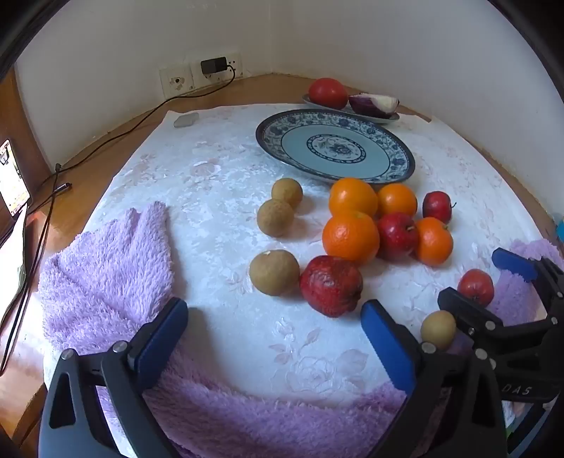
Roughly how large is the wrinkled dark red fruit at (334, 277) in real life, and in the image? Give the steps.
True span ≈ 2.8 cm
Opposite edges: (318, 311), (343, 259)
Span in the image = √((343 − 318)² + (311 − 259)²) = 58 px
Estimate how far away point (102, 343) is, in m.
0.079
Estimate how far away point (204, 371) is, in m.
0.093
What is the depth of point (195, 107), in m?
0.355
